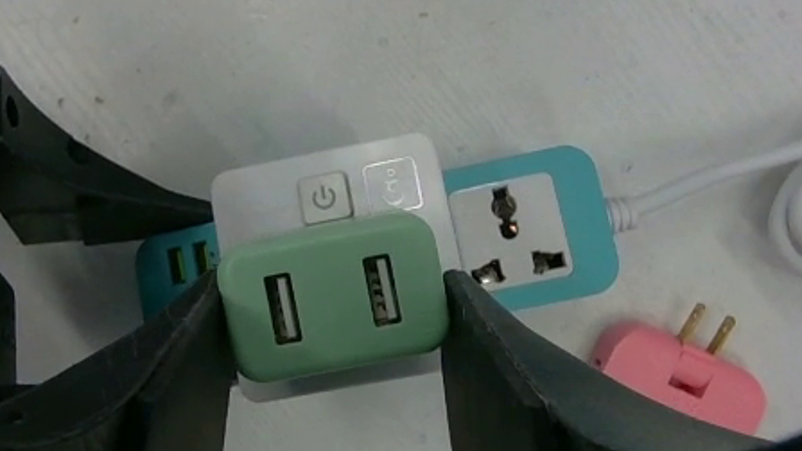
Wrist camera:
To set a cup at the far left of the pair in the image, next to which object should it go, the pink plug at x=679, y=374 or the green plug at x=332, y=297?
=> the green plug
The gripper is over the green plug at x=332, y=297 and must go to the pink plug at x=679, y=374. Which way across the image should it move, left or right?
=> right
